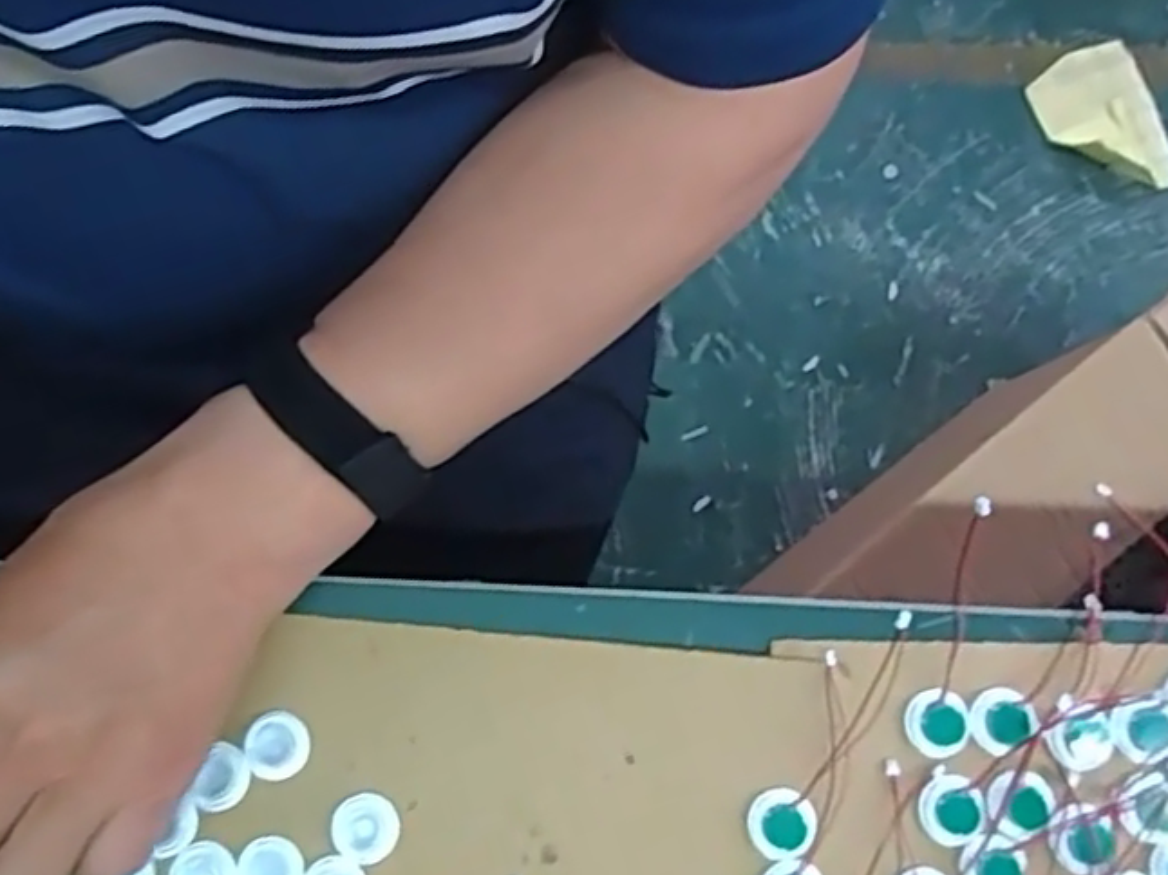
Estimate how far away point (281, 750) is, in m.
0.361
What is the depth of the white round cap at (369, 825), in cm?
35.8
